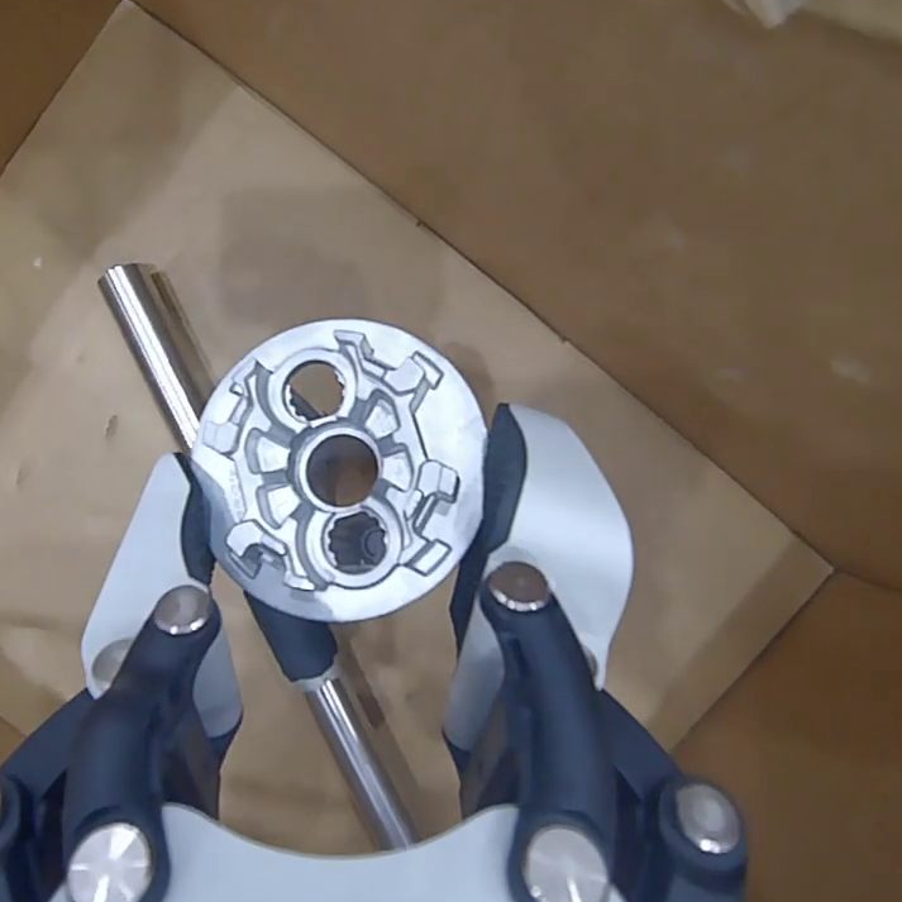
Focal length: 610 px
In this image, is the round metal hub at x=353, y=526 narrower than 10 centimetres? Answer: yes
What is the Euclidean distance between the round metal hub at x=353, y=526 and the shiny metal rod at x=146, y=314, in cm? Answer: About 10.8 centimetres, straight-line.
